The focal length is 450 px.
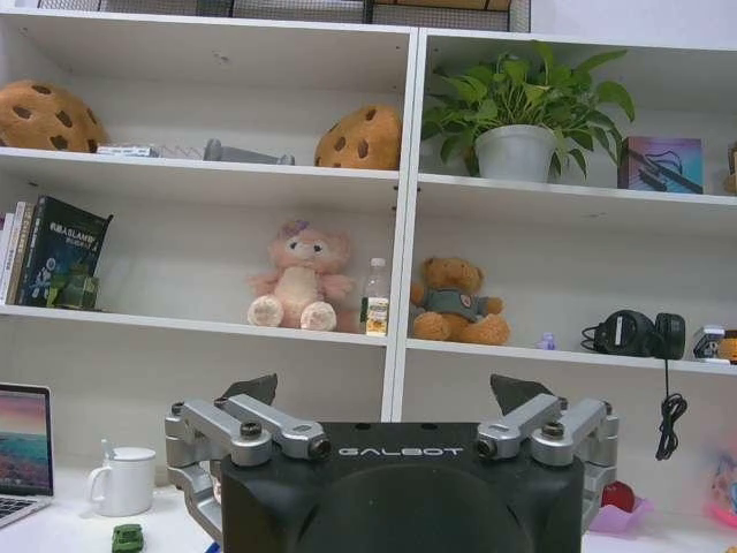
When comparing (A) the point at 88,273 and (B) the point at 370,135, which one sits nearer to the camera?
(B) the point at 370,135

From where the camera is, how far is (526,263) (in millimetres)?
1146

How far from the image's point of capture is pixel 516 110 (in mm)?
952

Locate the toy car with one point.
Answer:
(126, 538)

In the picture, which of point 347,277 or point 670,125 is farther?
point 670,125

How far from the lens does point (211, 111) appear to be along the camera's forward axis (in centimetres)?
123.1

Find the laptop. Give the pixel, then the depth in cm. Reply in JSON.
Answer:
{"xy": [23, 445], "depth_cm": 76.7}

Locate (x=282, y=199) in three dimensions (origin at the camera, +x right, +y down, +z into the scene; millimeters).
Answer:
(-199, -197, 1116)

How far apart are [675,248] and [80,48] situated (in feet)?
5.253

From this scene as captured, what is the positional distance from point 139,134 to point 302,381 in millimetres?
807

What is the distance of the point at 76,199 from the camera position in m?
1.205

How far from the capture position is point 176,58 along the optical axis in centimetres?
114.1

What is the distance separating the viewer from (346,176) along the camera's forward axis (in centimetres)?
94.4

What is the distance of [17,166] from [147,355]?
536mm

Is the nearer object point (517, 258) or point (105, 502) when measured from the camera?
point (105, 502)

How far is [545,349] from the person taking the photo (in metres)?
0.877

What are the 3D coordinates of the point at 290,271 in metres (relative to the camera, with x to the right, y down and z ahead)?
(-0.166, -0.019, 1.036)

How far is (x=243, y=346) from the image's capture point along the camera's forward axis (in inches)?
44.59

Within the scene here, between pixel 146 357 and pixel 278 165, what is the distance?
601 mm
